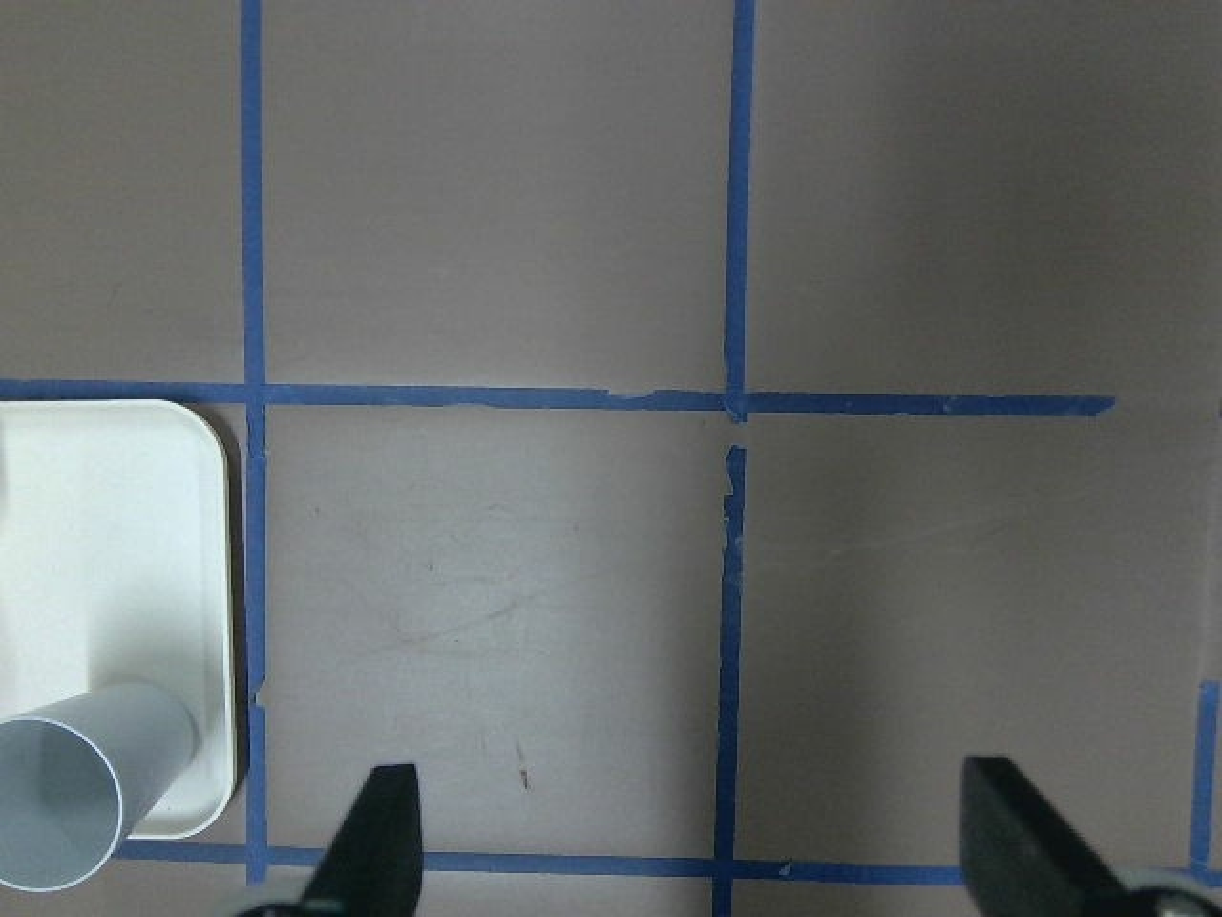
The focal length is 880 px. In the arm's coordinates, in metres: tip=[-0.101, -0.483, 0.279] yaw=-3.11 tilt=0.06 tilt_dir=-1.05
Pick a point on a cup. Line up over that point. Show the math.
Cup: at (79, 772)
Spot straight below the gripper: (656, 543)
Gap right in the picture ≈ -0.283 m
Gap up in the picture ≈ -0.105 m
Picture right, in the arm's axes = (cos(yaw), sin(yaw)) = (cos(-3.11), sin(-3.11)) = (-1.000, -0.032)
Picture up, in the arm's axes = (-sin(yaw), cos(yaw)) = (0.032, -1.000)
Move = gap right * picture right + gap up * picture up = -0.283 * (-1.000, -0.032) + (-0.105) * (0.032, -1.000) = (0.280, 0.114) m
New position = tip + move = (-0.101, -0.483) + (0.280, 0.114) = (0.179, -0.369) m
Distance to move = sqrt(0.280^2 + 0.114^2) = 0.302 m
Lined up already (within 0.02 m)? 0.302 >= 0.02, so no
